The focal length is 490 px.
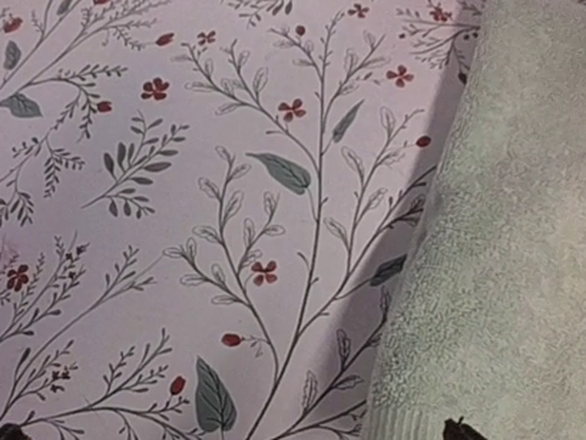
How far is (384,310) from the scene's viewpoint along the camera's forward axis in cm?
20.6

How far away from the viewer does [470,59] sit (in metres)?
0.256

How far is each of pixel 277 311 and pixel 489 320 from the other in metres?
0.089

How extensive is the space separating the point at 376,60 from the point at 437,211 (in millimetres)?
105

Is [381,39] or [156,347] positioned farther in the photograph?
[381,39]

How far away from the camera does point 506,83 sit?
0.227 metres

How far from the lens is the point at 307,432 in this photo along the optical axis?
7.39 inches

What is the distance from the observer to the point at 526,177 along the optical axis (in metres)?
0.195

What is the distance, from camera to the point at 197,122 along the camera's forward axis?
249 mm

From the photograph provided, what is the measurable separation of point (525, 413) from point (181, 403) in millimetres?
140

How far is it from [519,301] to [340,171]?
0.339 feet

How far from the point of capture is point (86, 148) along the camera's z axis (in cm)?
24.8

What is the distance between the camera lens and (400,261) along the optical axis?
21.3cm

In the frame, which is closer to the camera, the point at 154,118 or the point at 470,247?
the point at 470,247

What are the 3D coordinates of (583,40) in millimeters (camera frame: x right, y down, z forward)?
(169, -100, 235)

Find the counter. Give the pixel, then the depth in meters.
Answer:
(68, 161), 0.246 meters

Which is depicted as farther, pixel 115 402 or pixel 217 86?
pixel 217 86

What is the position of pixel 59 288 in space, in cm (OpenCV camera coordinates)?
(-11.3, 3.4, 21.7)
